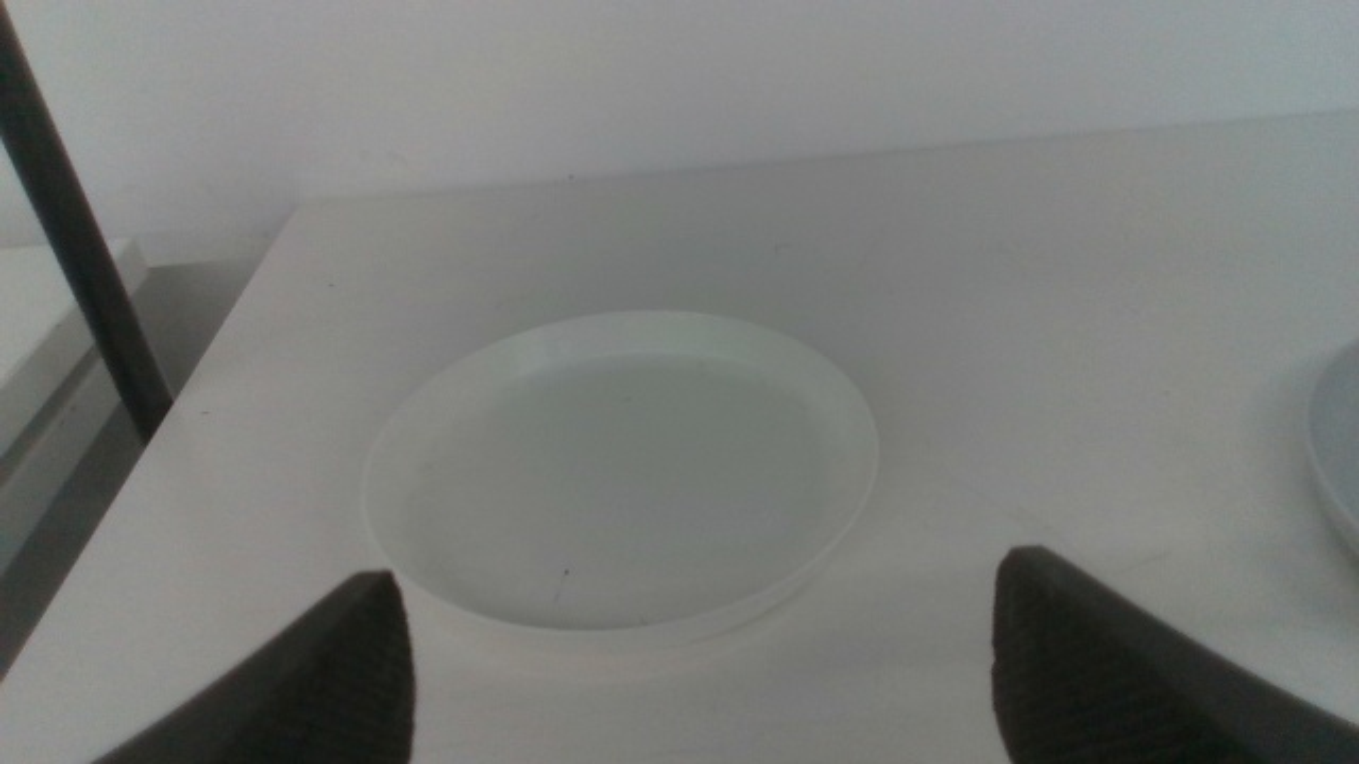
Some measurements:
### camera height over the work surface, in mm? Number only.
229

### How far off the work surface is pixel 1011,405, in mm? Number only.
0

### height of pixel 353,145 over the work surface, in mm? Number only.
38

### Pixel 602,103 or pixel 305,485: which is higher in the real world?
pixel 602,103

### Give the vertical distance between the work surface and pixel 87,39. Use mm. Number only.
115

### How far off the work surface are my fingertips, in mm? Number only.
140

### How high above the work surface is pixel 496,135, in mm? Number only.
37

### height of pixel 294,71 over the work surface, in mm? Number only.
86

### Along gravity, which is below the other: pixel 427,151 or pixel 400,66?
pixel 427,151

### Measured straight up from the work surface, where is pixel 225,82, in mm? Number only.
83

